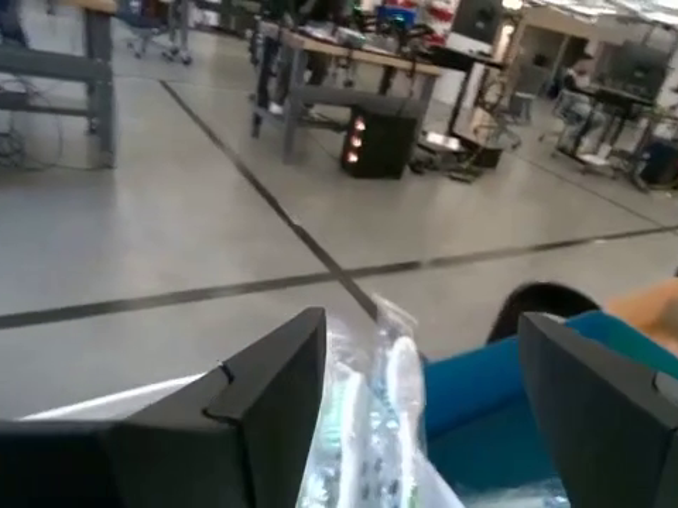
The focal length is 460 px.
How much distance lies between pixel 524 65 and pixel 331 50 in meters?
3.02

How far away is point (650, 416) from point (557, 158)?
601.5 centimetres

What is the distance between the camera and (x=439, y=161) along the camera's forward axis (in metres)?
4.01

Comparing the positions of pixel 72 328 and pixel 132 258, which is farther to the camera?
pixel 132 258

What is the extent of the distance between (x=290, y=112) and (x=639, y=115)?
13.581 feet

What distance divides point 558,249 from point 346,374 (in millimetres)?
3194

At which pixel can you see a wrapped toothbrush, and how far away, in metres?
(384, 425), 0.161 metres

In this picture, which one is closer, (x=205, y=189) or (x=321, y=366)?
(x=321, y=366)

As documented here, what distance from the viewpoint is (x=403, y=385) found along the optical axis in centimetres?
16.8

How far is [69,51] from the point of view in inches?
107.56

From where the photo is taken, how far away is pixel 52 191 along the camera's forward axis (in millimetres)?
2270

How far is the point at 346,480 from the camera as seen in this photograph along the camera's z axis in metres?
0.15

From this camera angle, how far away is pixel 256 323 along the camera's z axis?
1713 millimetres

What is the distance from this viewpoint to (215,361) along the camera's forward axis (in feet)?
4.94

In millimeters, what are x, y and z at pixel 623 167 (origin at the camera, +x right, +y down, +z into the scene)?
(3327, -1017, 5046)

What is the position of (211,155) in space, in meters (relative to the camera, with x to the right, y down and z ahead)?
(-0.843, -0.654, 3.143)

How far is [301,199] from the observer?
2823 mm

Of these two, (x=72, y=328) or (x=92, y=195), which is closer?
(x=72, y=328)
